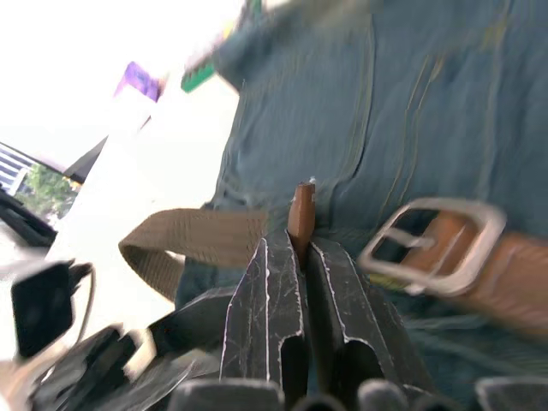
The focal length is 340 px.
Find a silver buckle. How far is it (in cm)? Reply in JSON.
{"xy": [490, 218], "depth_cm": 11.9}
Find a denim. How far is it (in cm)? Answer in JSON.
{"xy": [396, 102], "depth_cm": 19.2}
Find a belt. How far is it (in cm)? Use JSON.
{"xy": [484, 269], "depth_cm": 11.2}
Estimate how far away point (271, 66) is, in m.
0.338
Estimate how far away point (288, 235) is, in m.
0.087
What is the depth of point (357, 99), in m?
0.219
